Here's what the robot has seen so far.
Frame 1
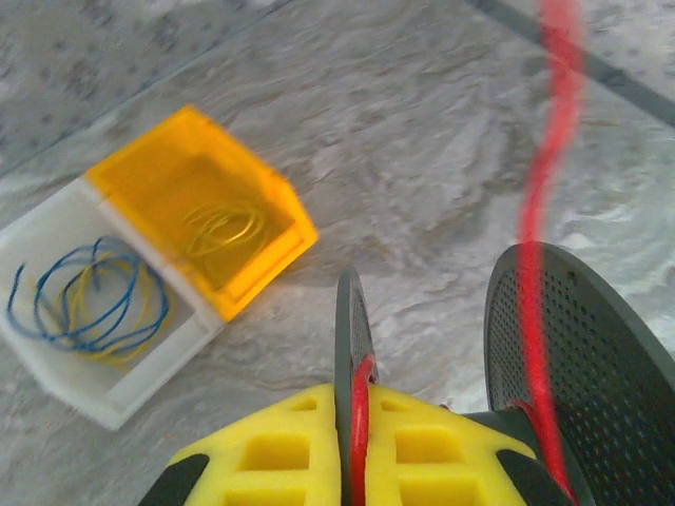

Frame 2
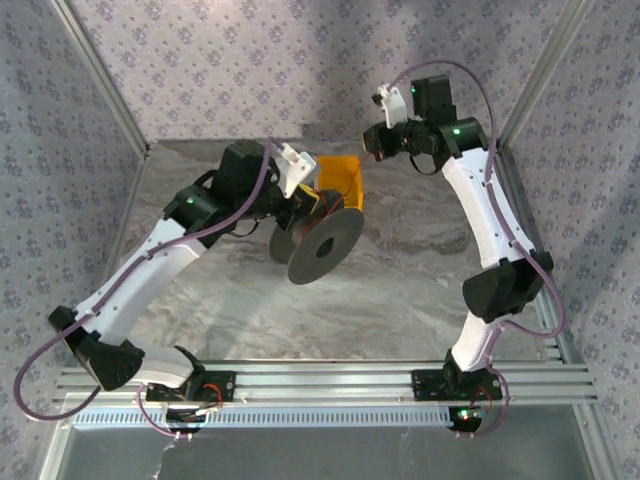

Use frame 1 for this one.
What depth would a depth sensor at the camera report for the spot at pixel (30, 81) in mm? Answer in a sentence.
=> The camera sees the spot at pixel (30, 81) at a depth of 435mm.
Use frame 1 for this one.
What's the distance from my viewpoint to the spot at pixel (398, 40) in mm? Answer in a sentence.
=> From the look of it, the spot at pixel (398, 40) is 574mm from the camera.
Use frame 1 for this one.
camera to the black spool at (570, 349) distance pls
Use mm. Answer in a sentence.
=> The estimated depth of the black spool at (570, 349) from the camera is 121mm.
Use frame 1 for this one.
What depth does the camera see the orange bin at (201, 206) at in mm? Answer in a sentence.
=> The camera is separated from the orange bin at (201, 206) by 437mm.
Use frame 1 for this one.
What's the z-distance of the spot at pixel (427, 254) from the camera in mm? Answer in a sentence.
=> Relative to the camera, the spot at pixel (427, 254) sits at a depth of 439mm.
